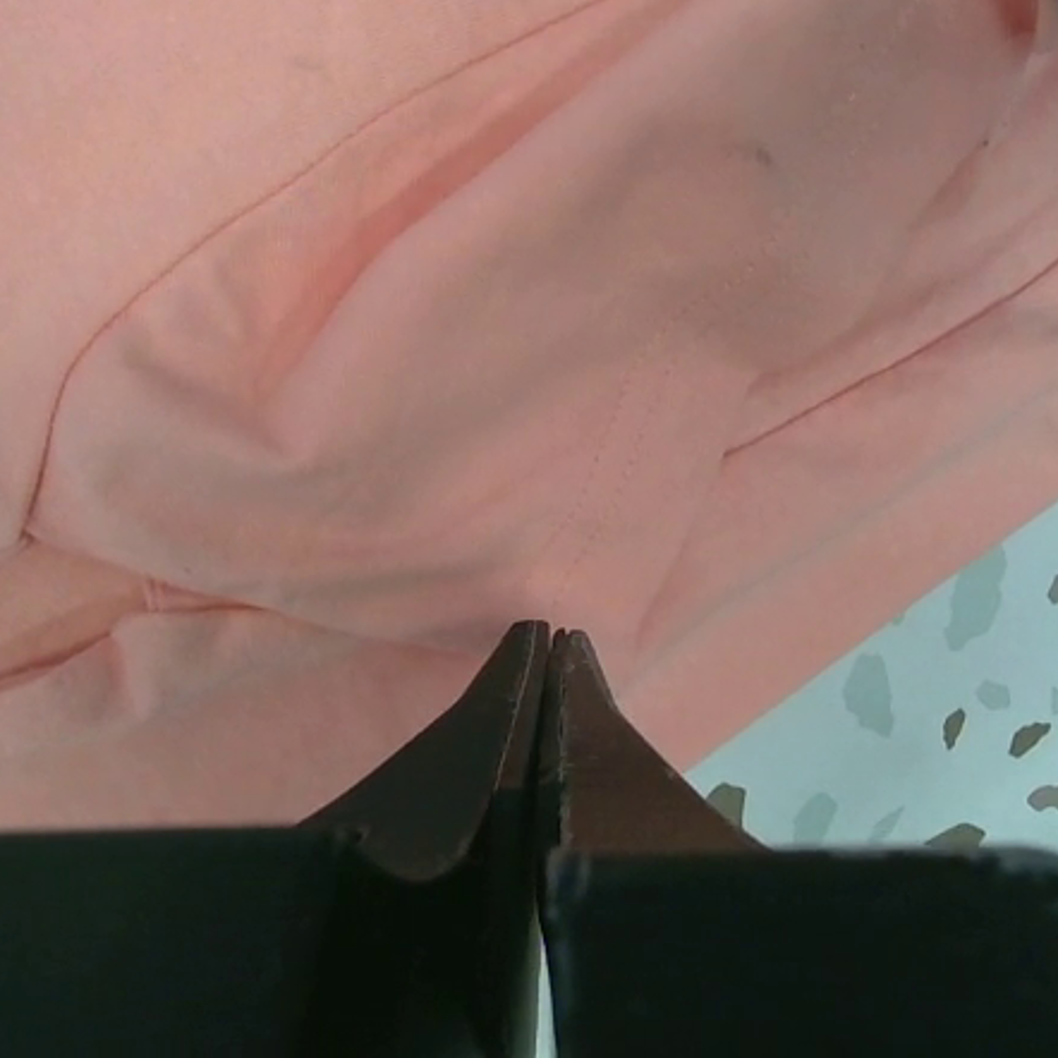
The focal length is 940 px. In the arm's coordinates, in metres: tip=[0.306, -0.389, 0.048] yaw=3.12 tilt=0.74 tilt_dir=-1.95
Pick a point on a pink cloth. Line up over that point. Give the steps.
Pink cloth: pixel (333, 293)
Spot straight below the gripper: (519, 610)
Gap right in the picture ≈ -0.030 m
Gap up in the picture ≈ 0.054 m
Picture right, in the arm's axes = (cos(yaw), sin(yaw)) = (cos(3.12), sin(3.12)) = (-1.000, 0.022)
Picture up, in the arm's axes = (-sin(yaw), cos(yaw)) = (-0.022, -1.000)
Move = gap right × picture right + gap up × picture up = -0.030 × (-1.000, 0.022) + 0.054 × (-0.022, -1.000) = (0.029, -0.055) m
Goal = tip + move = (0.306, -0.389) + (0.029, -0.055) = (0.335, -0.444) m
Distance to move = √(0.029² + (-0.055)²) = 0.062 m
Lined up before the move (within 0.02 m)? 0.062 ≥ 0.02, so no
